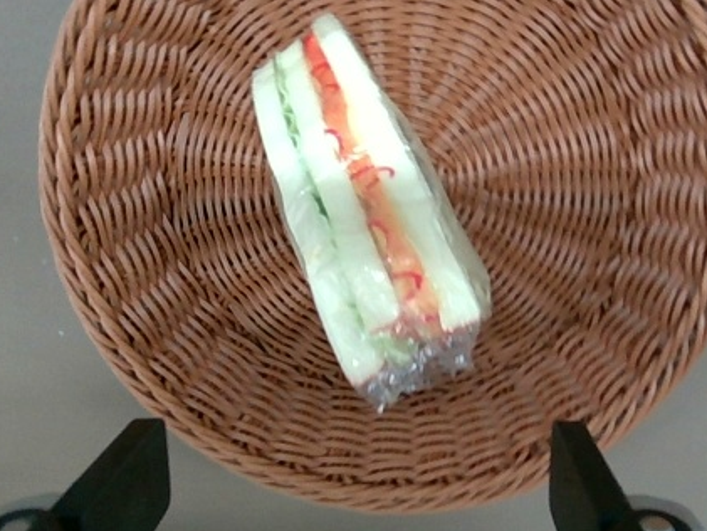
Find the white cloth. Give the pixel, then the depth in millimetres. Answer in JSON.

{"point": null, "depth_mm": null}

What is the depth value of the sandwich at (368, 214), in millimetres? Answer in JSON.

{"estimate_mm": 216}

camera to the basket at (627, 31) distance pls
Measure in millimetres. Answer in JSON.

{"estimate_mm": 260}

